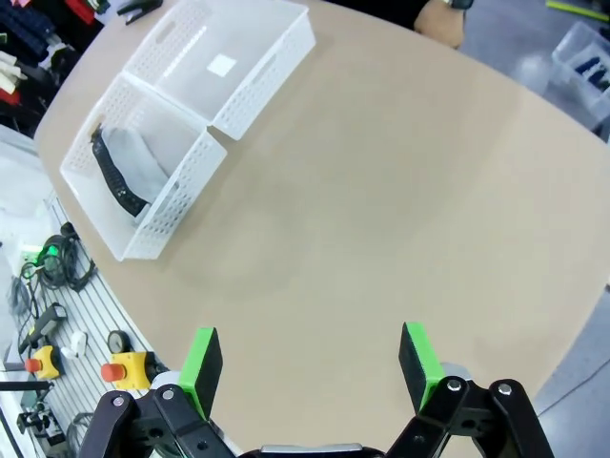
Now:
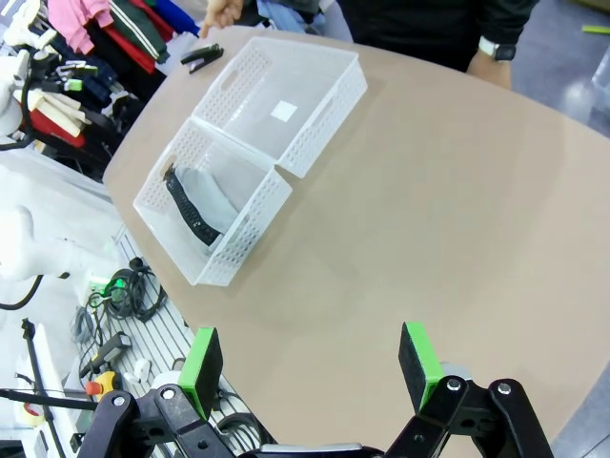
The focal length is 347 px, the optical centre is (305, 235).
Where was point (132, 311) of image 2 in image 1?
[65, 280]
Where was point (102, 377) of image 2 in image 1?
[40, 352]
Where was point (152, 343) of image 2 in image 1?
[86, 314]
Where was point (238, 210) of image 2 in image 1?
[168, 175]
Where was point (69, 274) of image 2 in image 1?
[2, 244]
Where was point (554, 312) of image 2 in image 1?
[507, 300]
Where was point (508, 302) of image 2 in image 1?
[459, 287]
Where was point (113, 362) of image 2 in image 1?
[51, 335]
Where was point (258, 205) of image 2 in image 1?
[189, 171]
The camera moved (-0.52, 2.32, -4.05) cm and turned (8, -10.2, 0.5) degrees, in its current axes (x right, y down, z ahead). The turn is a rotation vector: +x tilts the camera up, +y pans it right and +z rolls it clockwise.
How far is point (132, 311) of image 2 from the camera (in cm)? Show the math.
In image 1: (65, 280)
Lens distortion: too large to triangulate
Depth ≈ 85.7 cm
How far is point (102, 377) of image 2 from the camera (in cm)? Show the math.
In image 1: (40, 352)
Lens distortion: too large to triangulate
Depth ≈ 78.8 cm
